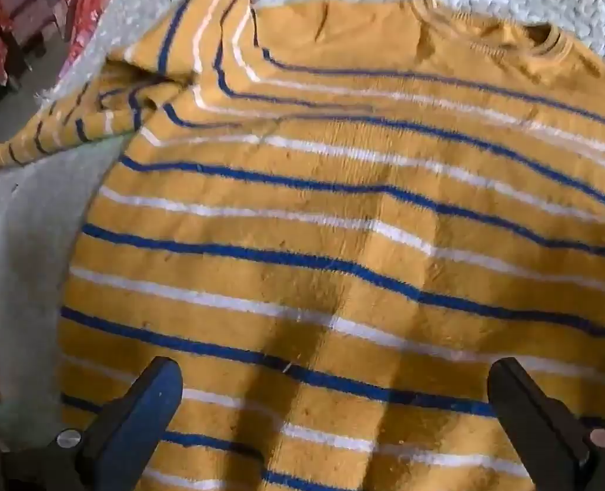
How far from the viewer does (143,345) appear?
13.3 cm

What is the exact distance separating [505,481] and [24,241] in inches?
10.76

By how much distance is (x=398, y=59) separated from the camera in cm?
23.0

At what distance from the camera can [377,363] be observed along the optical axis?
0.12m

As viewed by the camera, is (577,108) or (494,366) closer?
(494,366)

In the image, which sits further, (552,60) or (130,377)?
(552,60)

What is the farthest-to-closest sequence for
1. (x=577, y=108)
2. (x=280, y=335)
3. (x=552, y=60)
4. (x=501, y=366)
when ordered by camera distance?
(x=552, y=60)
(x=577, y=108)
(x=280, y=335)
(x=501, y=366)

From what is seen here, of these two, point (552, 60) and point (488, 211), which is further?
point (552, 60)

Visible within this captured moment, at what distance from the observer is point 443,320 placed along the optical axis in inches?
5.04

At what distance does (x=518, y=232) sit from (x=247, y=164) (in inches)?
4.88

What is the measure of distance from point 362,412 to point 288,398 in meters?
0.03

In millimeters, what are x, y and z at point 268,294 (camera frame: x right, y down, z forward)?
(-13, 18, 133)

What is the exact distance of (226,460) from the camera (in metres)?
0.12

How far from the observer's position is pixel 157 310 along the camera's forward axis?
13.6 centimetres

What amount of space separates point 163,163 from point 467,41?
0.25m

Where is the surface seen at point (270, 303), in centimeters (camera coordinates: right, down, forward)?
(-1.2, 2.1, 13.2)

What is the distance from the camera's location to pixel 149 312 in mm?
136

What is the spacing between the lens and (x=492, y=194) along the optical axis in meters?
0.14

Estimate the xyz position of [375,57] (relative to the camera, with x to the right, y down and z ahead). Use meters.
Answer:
(0.051, -0.138, 0.235)

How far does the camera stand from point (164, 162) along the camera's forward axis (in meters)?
0.17

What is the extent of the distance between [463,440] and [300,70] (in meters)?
0.23

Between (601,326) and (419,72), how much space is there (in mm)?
186

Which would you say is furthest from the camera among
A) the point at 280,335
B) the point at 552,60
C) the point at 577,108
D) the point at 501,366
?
the point at 552,60
